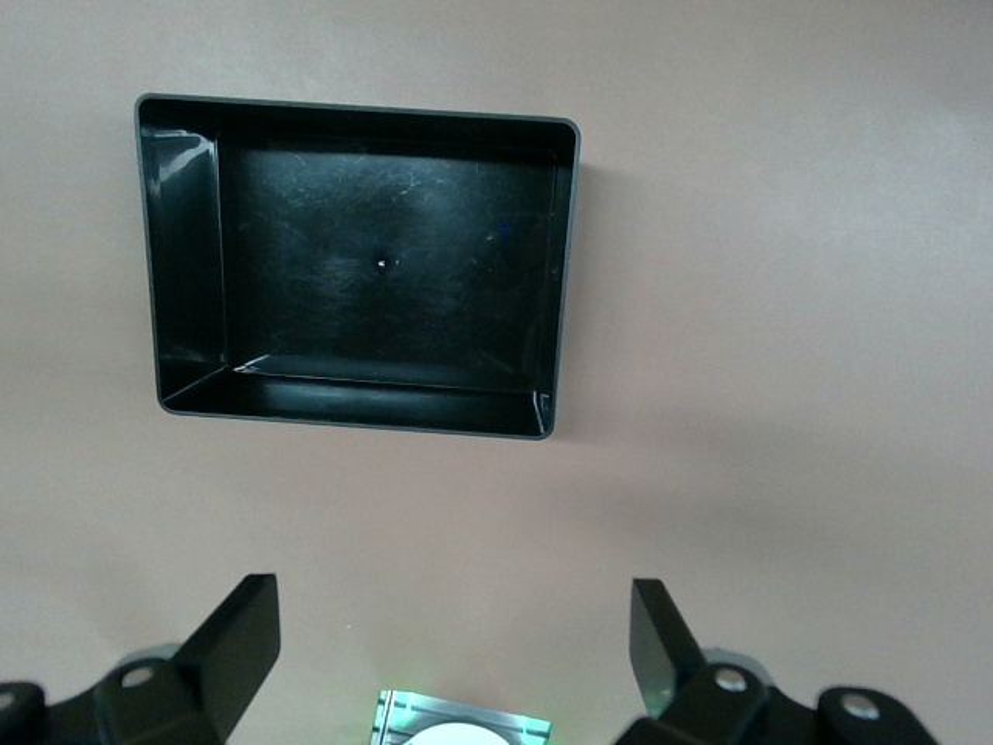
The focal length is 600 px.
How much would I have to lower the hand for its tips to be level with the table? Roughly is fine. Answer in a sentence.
The tips are 41 centimetres up.
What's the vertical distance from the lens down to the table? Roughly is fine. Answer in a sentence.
The camera is at 55 centimetres.
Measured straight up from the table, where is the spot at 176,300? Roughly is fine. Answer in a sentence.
It's 7 centimetres up.
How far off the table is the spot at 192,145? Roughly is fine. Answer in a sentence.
It's 3 centimetres up.
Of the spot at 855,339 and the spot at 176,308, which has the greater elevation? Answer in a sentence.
It's the spot at 176,308.
